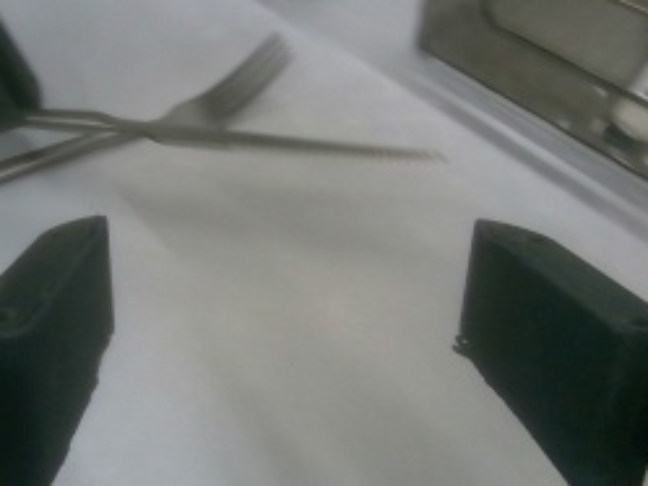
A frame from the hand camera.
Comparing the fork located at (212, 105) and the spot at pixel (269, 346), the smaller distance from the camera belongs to the spot at pixel (269, 346).
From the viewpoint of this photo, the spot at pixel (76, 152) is 23.2 centimetres away.
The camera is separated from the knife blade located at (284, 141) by 24.3 centimetres.
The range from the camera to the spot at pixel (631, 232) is 22.5 centimetres.
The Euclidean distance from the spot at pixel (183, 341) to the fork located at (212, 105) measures 11.4 centimetres.
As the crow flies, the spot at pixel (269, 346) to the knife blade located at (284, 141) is 9.4 centimetres.
